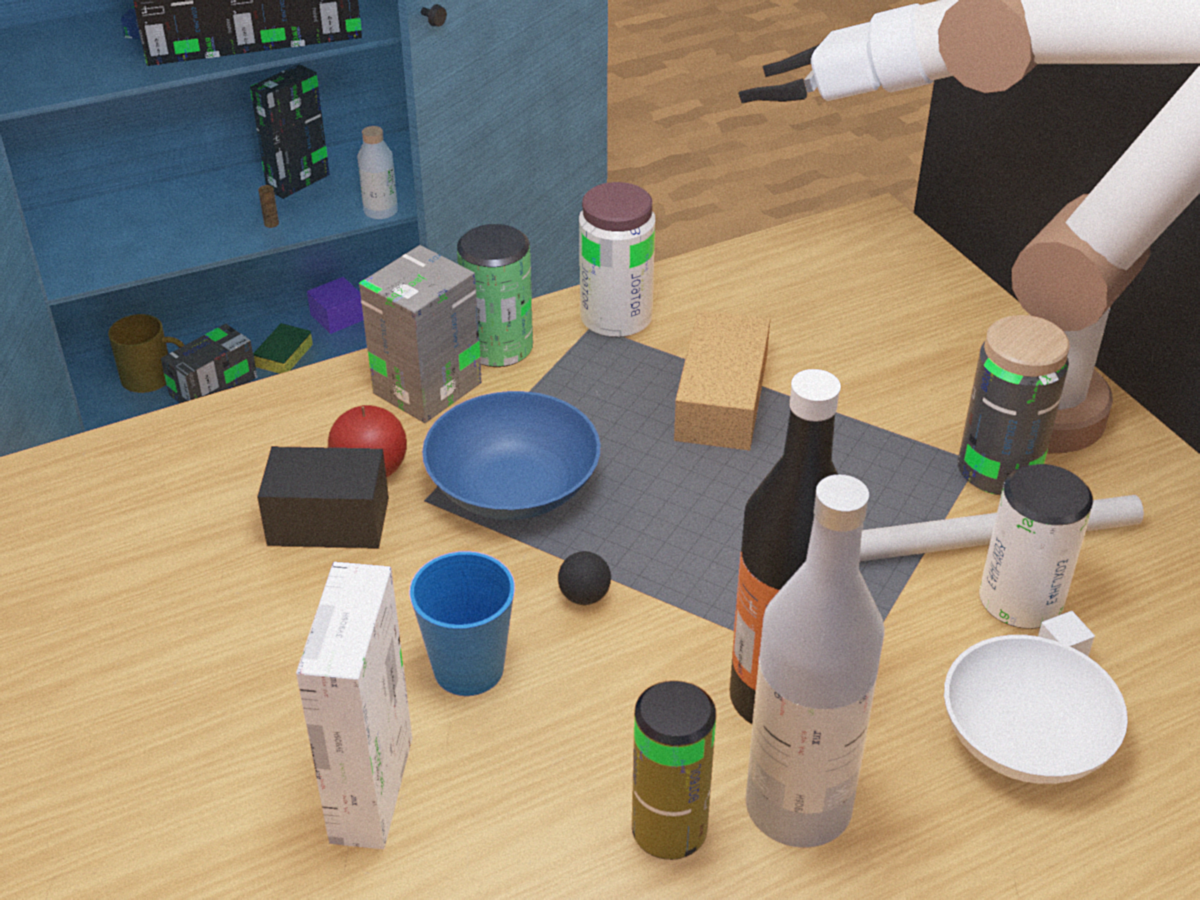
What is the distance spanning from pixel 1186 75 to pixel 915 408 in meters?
0.36

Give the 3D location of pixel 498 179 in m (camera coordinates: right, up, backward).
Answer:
(-0.144, 0.384, -2.251)

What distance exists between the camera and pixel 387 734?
107.4 centimetres

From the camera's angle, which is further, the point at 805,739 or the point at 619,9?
the point at 619,9

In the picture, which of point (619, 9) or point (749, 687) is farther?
point (619, 9)

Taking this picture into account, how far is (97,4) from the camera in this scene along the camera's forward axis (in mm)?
2271

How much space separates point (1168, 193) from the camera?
1.21m

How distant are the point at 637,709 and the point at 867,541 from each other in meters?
0.34

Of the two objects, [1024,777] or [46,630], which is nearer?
[1024,777]

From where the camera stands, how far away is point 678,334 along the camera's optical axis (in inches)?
60.14

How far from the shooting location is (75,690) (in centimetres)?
119.9

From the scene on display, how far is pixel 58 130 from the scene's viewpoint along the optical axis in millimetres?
2365

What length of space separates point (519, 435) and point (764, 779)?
0.44 m

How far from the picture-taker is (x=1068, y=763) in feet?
3.74

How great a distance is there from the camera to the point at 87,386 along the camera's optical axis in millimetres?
2578

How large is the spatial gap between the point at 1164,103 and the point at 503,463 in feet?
2.14

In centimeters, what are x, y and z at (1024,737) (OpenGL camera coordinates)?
(31.1, -21.1, -116.1)
